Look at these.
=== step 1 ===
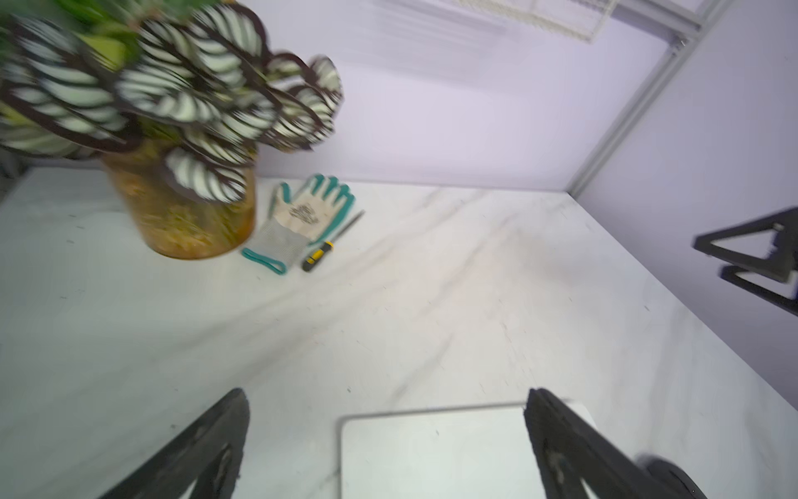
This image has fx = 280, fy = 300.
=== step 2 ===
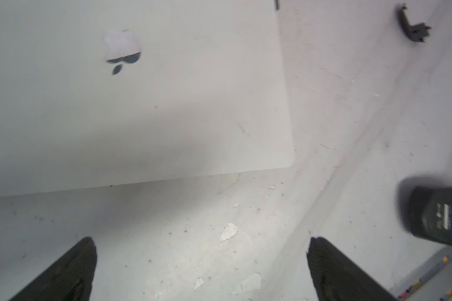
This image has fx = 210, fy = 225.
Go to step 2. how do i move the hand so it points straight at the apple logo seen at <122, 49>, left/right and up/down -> left: 7.1 cm, up: 6.2 cm
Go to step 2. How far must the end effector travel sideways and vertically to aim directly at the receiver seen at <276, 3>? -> right: 7.8 cm, up: 9.6 cm
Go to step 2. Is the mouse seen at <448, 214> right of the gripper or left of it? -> right
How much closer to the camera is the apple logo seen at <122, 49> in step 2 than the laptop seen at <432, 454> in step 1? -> 8.9 cm
